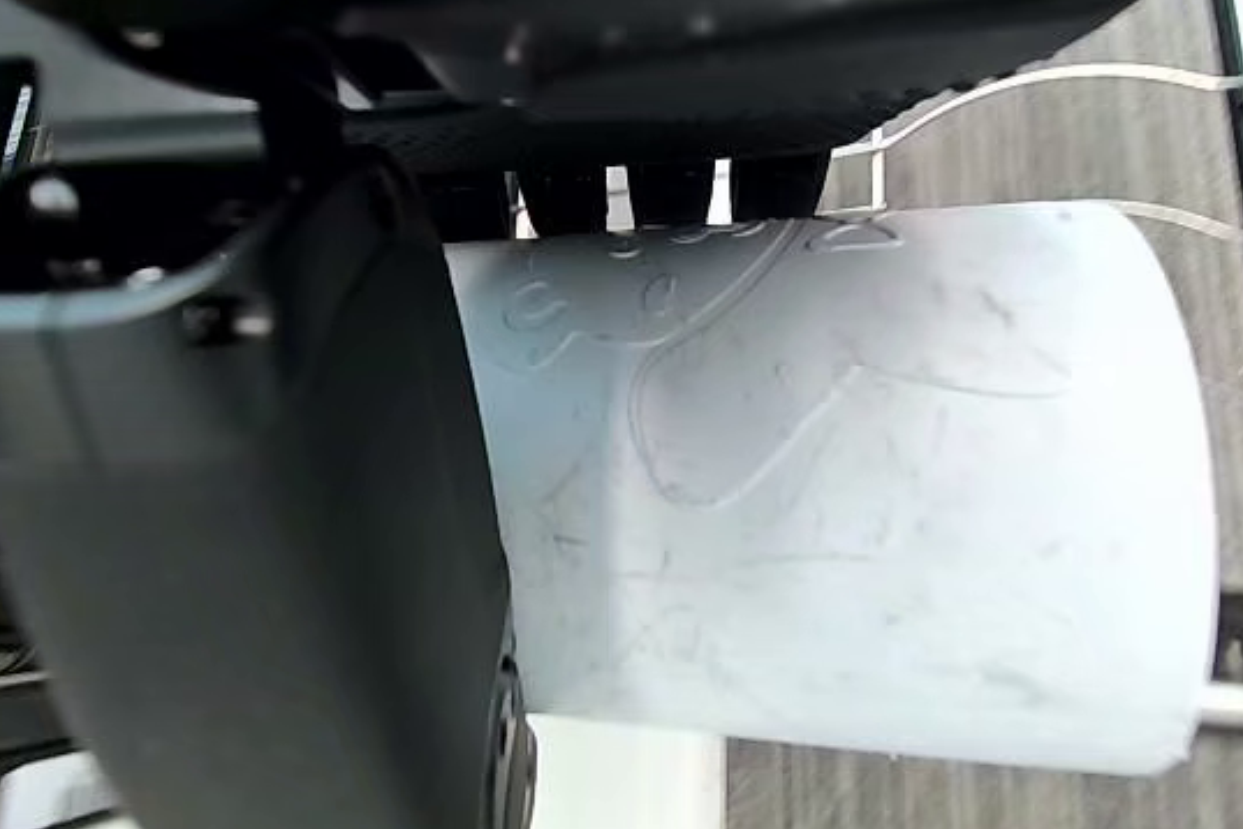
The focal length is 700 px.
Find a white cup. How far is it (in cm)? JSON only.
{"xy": [880, 517], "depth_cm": 7.4}
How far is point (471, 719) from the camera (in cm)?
6.9
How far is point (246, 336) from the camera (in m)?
0.04
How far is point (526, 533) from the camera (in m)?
0.08
